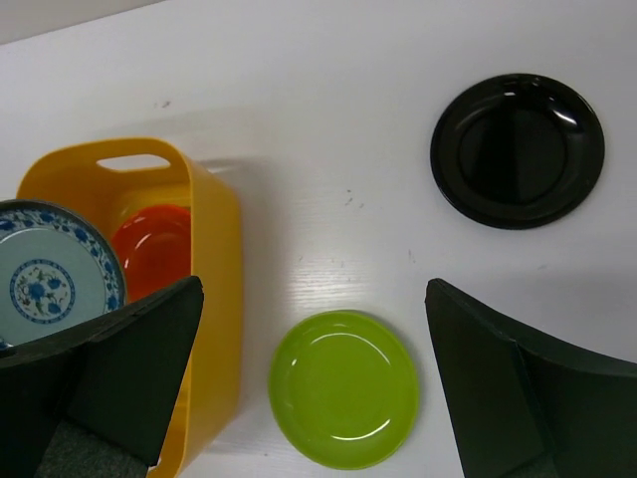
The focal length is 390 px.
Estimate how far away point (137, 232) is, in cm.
44.4
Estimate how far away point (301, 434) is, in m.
0.390
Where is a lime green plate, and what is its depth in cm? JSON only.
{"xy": [344, 389], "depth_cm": 38.8}
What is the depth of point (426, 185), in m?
0.395
